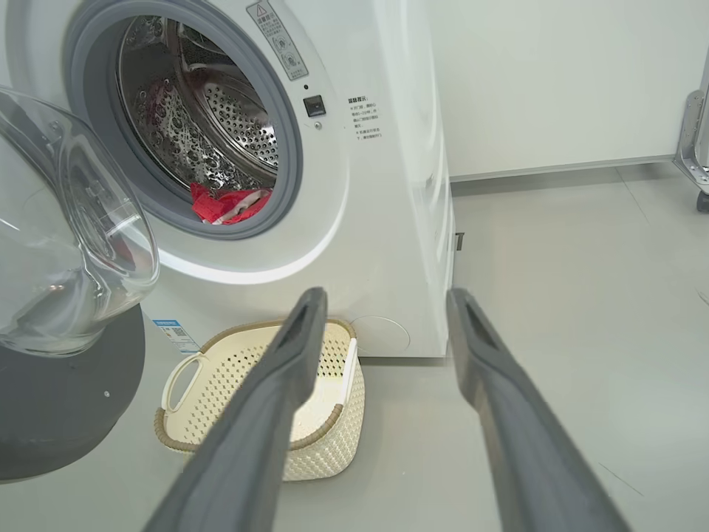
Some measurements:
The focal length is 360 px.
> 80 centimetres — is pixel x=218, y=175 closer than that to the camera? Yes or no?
yes
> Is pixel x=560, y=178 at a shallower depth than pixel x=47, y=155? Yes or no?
no
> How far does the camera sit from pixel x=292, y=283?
approximately 51.3 centimetres
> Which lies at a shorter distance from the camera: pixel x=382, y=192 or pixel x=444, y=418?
pixel x=382, y=192
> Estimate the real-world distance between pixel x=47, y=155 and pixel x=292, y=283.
approximately 29.1 centimetres
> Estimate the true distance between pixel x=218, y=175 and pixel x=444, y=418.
approximately 50.4 centimetres
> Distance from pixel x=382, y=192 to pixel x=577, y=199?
approximately 63.4 centimetres
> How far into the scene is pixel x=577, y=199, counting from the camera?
approximately 80.1 centimetres
